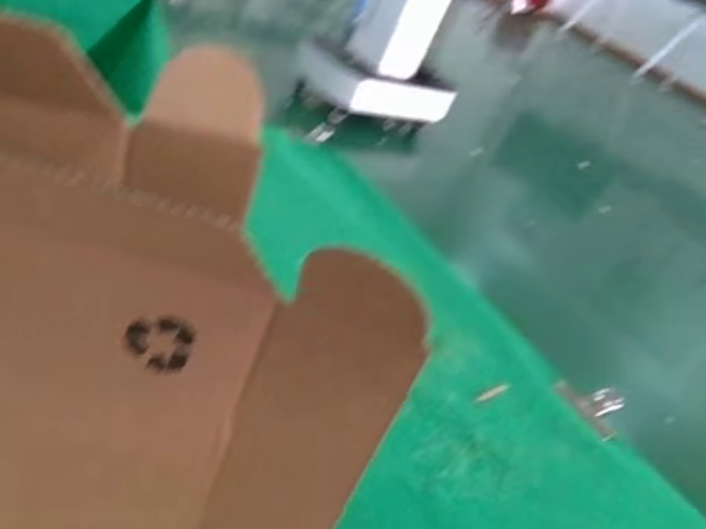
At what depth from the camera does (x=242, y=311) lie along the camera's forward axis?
22.2cm

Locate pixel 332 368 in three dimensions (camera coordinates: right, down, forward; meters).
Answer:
(-0.007, 0.033, 0.225)

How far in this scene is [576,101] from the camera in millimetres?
4434

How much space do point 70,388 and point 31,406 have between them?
0.063 feet

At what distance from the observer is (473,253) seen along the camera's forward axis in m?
2.49

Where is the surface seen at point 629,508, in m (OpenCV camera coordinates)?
(0.229, 0.203, 0.601)

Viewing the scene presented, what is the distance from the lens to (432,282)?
78.9 cm

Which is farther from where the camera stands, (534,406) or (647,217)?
(647,217)

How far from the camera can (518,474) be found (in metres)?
0.58

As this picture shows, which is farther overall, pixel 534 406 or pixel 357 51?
pixel 357 51

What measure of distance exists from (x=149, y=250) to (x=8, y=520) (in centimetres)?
15.5

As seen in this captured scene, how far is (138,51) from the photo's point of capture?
1.17 meters

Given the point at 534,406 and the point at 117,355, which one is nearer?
the point at 117,355

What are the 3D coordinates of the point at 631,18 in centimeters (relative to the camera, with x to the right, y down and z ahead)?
(211.0, -186.8, 545.4)

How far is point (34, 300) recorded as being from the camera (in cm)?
22.3

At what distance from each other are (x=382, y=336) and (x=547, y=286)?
95.02 inches

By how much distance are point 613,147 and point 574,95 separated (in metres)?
0.64

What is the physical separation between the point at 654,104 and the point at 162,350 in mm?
5316

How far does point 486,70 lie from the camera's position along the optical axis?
13.787ft

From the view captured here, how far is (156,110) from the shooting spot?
0.24 metres

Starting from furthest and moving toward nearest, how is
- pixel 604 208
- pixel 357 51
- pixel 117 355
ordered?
1. pixel 604 208
2. pixel 357 51
3. pixel 117 355

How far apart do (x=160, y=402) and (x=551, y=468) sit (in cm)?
44.4

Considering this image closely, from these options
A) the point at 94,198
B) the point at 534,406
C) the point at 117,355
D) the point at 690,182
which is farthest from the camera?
the point at 690,182
